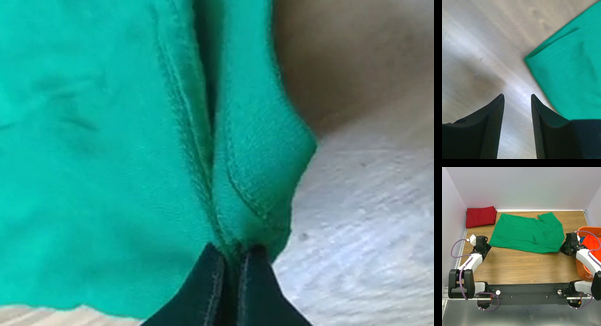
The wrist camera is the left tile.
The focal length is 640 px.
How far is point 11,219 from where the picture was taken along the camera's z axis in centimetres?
26.8

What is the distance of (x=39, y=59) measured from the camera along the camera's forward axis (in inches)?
9.30

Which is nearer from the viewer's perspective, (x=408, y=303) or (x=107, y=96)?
(x=408, y=303)

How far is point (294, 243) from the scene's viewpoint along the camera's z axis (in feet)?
0.71

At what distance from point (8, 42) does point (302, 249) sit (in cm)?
12.9

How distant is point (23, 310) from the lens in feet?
0.92

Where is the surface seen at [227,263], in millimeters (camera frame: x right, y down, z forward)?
(2, 21, 132)

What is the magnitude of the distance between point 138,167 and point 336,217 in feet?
0.24

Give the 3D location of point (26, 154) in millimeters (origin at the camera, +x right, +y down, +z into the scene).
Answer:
(-73, -3, 254)

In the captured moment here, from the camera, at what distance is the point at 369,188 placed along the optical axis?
0.653ft

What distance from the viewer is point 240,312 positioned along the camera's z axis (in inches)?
4.02

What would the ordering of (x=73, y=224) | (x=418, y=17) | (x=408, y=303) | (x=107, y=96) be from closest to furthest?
1. (x=418, y=17)
2. (x=408, y=303)
3. (x=107, y=96)
4. (x=73, y=224)

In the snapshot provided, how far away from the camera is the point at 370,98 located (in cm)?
19.0

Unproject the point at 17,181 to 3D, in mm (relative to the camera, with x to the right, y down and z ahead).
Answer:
(-79, 8, 261)

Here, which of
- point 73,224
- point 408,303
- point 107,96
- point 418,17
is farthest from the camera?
point 73,224

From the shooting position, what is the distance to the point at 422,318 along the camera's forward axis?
205mm

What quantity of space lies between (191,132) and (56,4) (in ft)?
0.21

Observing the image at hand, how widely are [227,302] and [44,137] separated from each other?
0.15 meters

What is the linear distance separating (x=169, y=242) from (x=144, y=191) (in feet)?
0.07

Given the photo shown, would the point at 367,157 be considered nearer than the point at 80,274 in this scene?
Yes

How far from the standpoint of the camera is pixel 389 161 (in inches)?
7.63

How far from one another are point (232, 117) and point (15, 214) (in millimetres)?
118

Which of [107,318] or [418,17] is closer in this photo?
[418,17]
